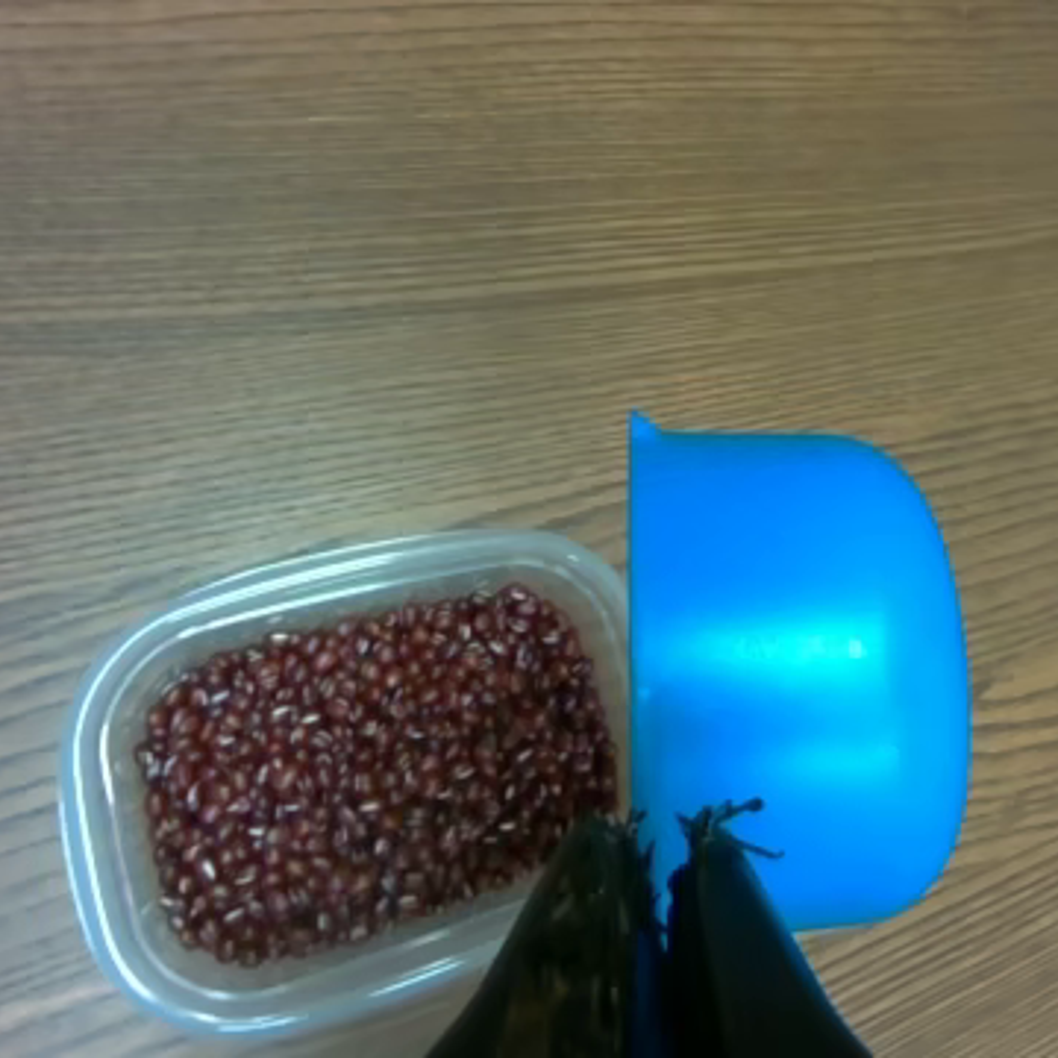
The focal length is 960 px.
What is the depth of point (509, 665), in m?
0.298
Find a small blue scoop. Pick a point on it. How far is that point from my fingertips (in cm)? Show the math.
Where the fingertips would meet: at (674, 874), depth ≈ 9.5 cm
Small blue scoop: at (797, 636), depth ≈ 11.9 cm
Ahead = object depth − fingertip depth = 11.9 − 9.5 = 2.4 cm
Right of the fingertips ≈ 1.5 cm
Down from the fingertips ≈ -2.1 cm
Straight-line distance = √(ahead² + right² + down²) = √(2.4² + 1.5² + (-2.1)²) = 3.5 cm
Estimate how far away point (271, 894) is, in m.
0.256
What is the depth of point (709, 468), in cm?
13.8
